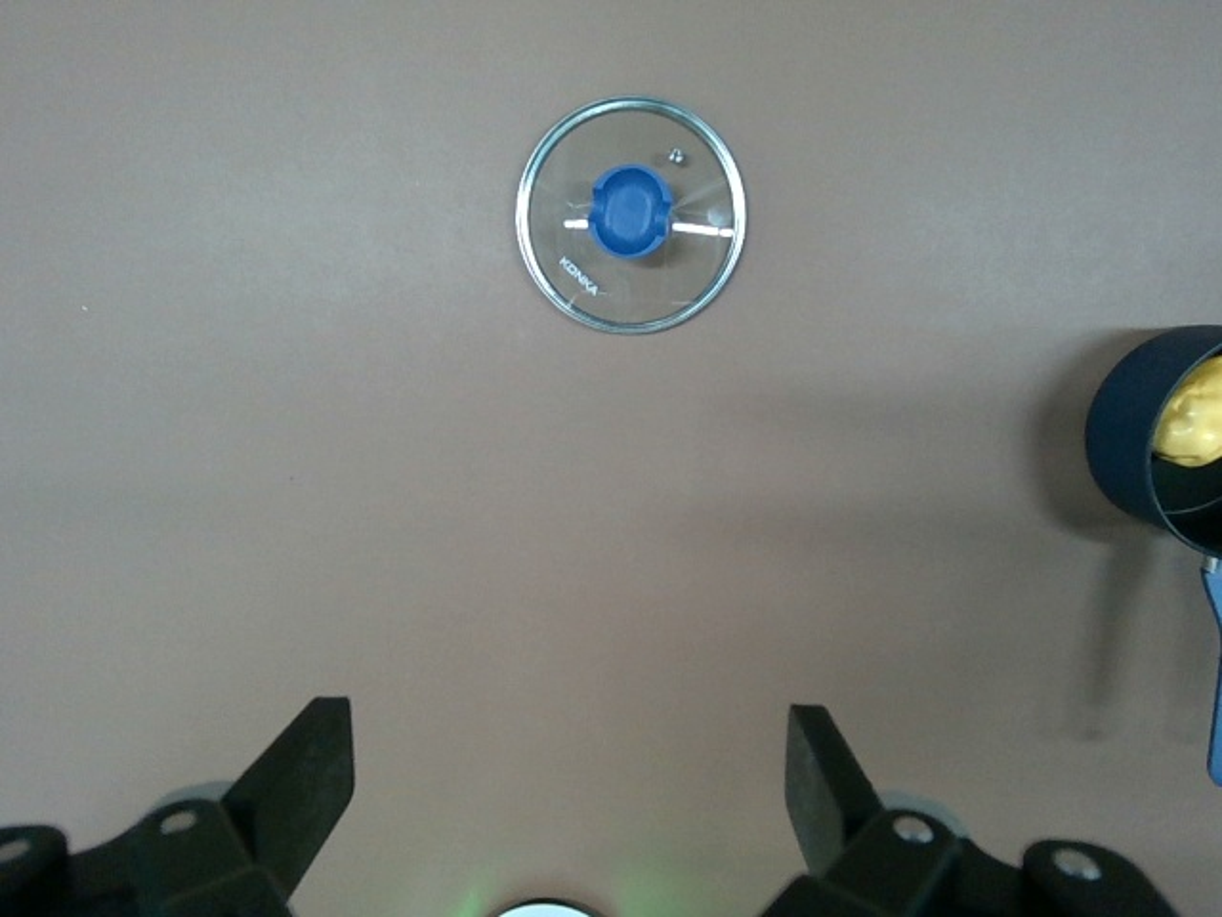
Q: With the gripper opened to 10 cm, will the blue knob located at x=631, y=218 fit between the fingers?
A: Yes.
